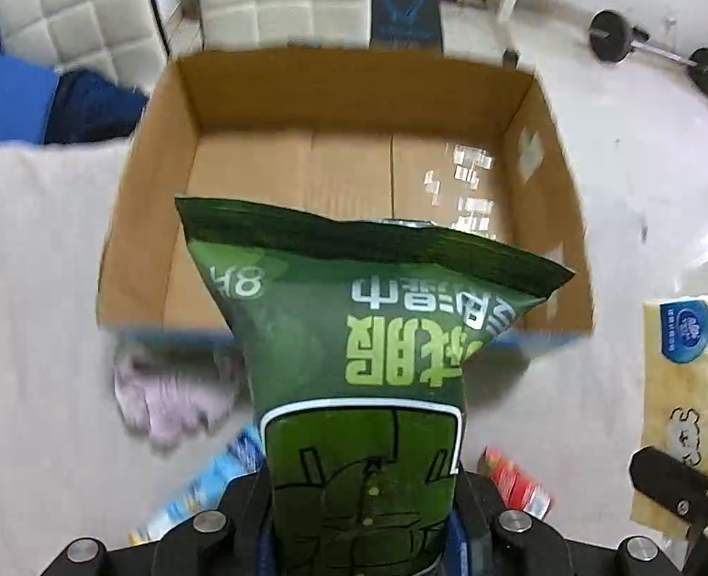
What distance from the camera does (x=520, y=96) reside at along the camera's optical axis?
15.09 inches

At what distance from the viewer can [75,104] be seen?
2.502 feet

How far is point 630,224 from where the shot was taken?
433mm

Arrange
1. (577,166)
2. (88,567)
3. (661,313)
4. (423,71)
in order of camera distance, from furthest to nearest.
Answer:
(577,166)
(423,71)
(661,313)
(88,567)

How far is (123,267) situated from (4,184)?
12.50 inches

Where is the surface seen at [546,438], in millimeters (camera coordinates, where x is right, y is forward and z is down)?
(166, 333, 128)

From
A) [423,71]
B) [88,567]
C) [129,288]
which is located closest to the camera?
[88,567]

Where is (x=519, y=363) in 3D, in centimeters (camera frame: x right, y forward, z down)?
(14.5, 35.7, 6.4)

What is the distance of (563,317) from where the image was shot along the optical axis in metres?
0.28

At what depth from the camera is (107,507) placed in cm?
28.7

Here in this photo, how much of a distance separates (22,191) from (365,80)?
0.41m

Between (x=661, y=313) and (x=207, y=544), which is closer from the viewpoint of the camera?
(x=207, y=544)

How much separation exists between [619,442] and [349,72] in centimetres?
43.7

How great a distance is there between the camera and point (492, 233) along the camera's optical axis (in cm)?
39.2

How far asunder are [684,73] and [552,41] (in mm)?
1074

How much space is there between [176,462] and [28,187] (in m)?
0.37

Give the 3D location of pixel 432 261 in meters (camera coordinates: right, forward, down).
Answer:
(0.015, 0.081, -0.005)

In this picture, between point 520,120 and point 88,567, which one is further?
point 520,120

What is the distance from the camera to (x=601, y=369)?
1.179 ft

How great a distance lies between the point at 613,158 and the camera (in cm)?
143.9

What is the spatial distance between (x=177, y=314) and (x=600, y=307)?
400mm

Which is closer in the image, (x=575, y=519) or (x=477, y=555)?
(x=477, y=555)

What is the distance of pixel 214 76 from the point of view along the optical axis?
0.39m
